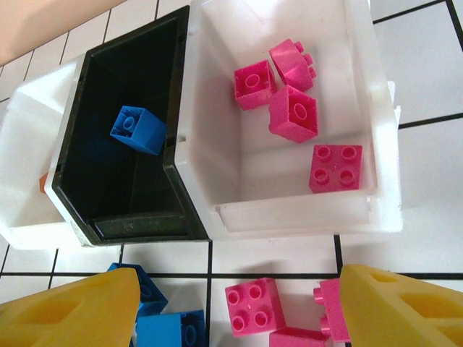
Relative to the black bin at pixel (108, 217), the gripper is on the right.
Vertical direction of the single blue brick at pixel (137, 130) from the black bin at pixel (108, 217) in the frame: up
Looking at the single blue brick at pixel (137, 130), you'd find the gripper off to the right in this shot.
